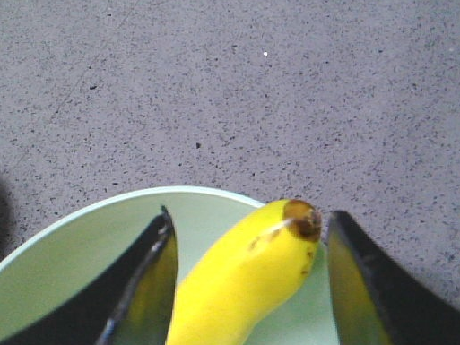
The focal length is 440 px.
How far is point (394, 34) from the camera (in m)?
0.412
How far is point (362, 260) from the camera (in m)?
0.087
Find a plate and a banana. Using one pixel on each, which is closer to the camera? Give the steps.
Plate: at (56, 263), depth ≈ 21.9 cm
Banana: at (254, 268), depth ≈ 18.0 cm
Comparison: 18.0 < 21.9
Closer: banana
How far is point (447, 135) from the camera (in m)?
0.334
